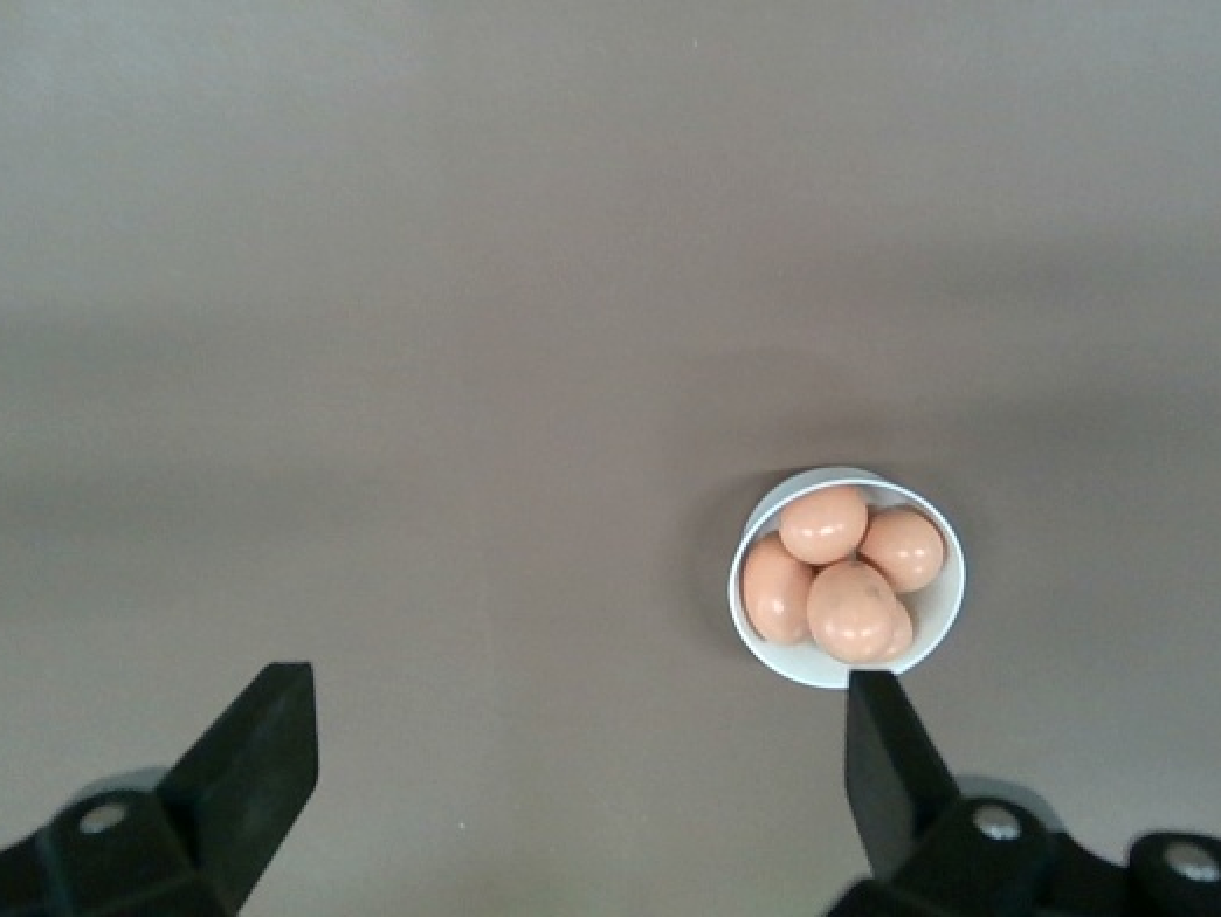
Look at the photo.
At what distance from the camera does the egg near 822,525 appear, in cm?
43.8

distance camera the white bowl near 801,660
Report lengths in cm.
46.5

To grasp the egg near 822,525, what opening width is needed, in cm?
4.3

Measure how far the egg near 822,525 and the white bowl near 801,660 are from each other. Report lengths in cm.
8.0

